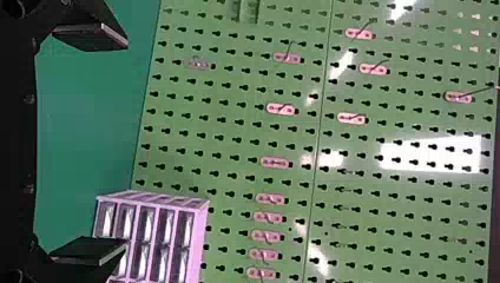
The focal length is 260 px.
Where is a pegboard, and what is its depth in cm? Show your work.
Pixel: (311, 103)
Opposite edges: (139, 141), (493, 141)
Apparent size = 493 - 139 = 354 px
Physical size ≈ 99.2 cm
Depth = focal length * physical size / apparent size = 260 * 99.2 / 354 = 72.9 cm
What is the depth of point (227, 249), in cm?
69.4
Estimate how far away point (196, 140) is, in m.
0.709
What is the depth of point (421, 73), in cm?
72.5
